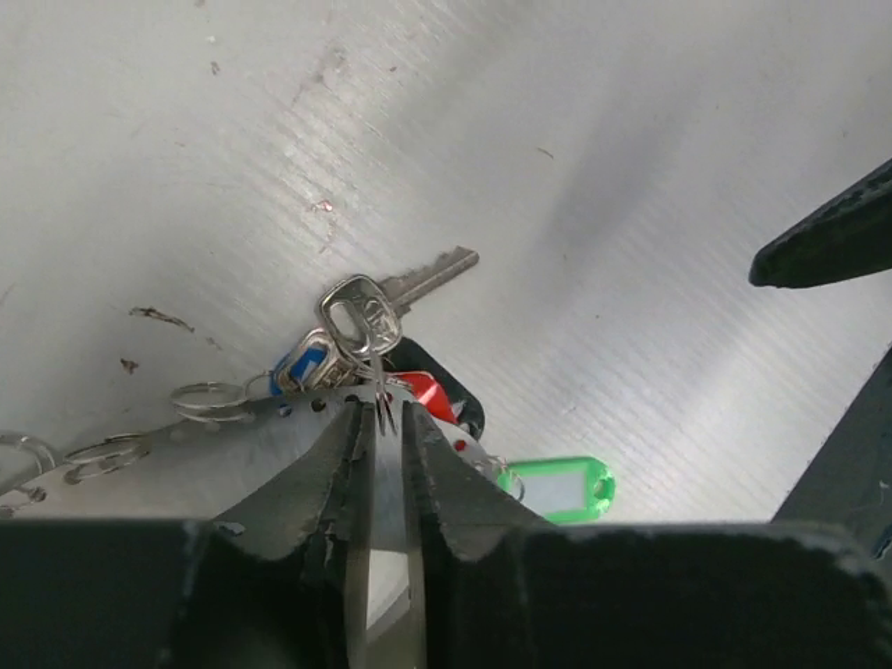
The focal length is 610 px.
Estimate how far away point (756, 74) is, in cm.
20.6
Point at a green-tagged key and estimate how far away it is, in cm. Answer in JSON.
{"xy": [565, 488], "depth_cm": 21.1}
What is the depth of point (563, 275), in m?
0.200
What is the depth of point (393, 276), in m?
0.186
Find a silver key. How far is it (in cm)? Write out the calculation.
Location: (413, 285)
Edges: (389, 299), (474, 251)
Size in the image = √((474 − 389)² + (299 − 251)²) = 98 px
Physical size ≈ 3.1 cm
Distance = focal length × physical size ÷ size in the image = 610 × 3.1 ÷ 98 = 19.3 cm
